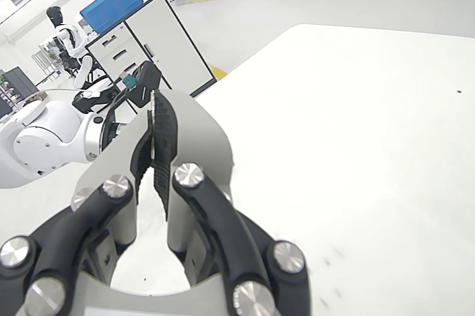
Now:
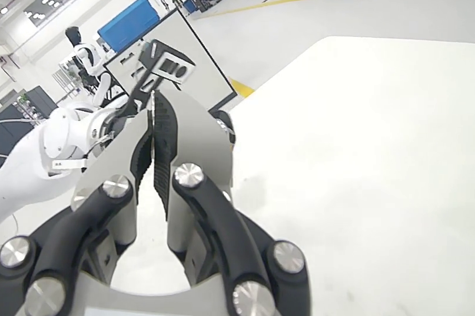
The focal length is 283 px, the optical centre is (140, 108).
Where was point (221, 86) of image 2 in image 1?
[202, 71]
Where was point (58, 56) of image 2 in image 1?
[38, 36]
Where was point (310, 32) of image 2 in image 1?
[289, 22]
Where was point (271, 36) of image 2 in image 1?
[251, 25]
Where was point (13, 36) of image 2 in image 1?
out of view
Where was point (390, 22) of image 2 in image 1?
[364, 16]
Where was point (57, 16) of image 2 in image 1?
out of view
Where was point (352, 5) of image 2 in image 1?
out of view
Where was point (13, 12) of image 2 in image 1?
out of view
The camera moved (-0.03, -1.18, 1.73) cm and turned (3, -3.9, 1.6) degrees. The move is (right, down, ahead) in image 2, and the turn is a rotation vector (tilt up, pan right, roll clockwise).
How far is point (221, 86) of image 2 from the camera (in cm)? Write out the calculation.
Match in image 1: (202, 71)
Lens distortion: small
Corrected for the turn = (202, 71) rotated by (-3, 3.9, -1.6) degrees = (221, 83)
Parallax in y = 83 − 86 = -3 px, too small to triangulate
Depth by eye ≈ 251.3 cm
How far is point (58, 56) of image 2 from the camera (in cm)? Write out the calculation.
Match in image 1: (38, 36)
Lens distortion: small
Corrected for the turn = (38, 36) rotated by (-3, 3.9, -1.6) degrees = (59, 55)
Parallax in x = 59 − 58 = 1 px, too small to triangulate
Depth by eye ≈ 643.7 cm
